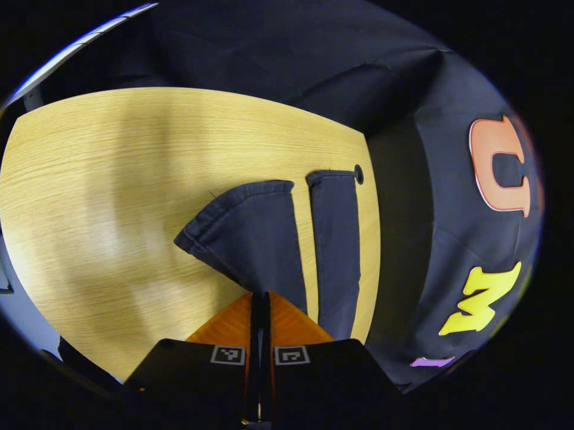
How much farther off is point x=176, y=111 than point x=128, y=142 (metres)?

0.030 m

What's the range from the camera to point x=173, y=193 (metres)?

0.143 m

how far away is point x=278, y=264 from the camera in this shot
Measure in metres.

0.224 m

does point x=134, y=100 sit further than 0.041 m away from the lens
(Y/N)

Y

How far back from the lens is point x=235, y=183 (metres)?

0.191 m

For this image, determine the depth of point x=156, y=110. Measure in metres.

0.124 m

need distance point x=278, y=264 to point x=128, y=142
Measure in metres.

0.218 m

